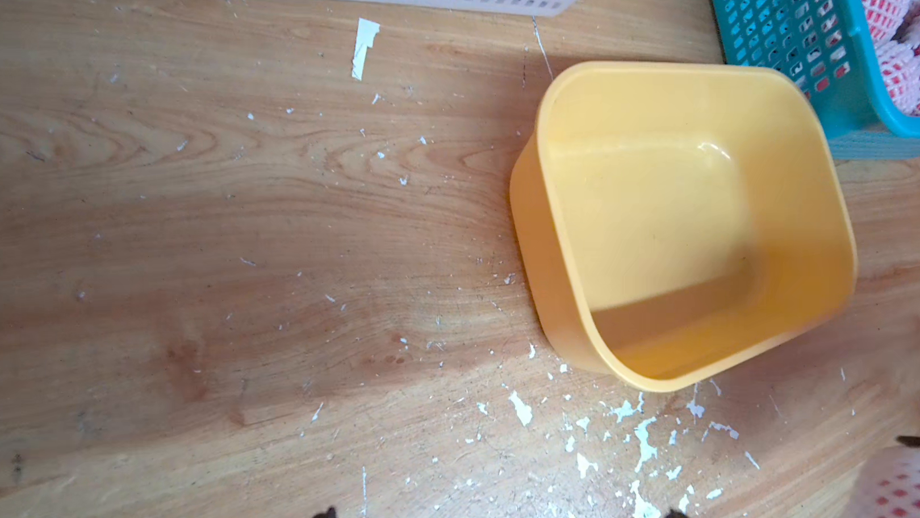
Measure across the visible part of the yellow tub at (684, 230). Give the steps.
Real span: about 16.1 cm
Edge pixels: (634, 62), (723, 369)
Span in pixels = sqrt((723 - 634)^2 + (369 - 62)^2) = 320 px
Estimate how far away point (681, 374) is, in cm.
19.4
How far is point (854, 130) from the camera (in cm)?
26.6
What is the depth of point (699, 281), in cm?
29.5
